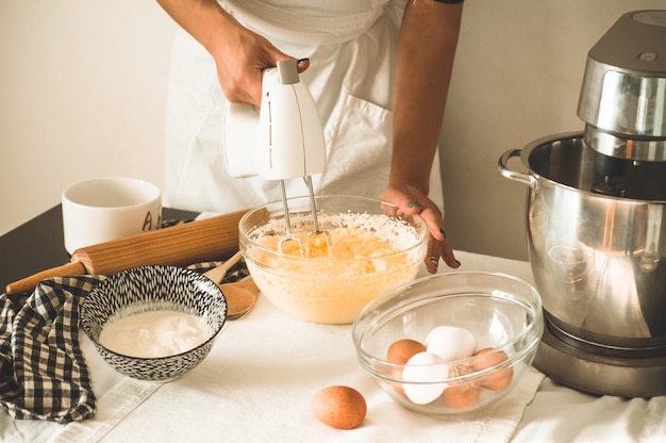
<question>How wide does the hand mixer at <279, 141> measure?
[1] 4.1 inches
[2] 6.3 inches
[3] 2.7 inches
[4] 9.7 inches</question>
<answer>1</answer>
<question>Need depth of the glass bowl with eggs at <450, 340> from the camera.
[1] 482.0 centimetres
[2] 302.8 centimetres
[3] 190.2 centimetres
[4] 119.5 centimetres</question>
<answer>4</answer>
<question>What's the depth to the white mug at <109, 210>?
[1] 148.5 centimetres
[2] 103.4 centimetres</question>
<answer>1</answer>
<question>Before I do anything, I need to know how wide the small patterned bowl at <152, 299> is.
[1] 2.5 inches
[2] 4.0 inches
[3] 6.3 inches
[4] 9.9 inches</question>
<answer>3</answer>
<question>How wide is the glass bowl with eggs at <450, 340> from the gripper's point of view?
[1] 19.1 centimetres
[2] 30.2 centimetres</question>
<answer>1</answer>
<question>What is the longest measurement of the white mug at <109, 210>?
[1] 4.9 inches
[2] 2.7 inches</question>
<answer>1</answer>
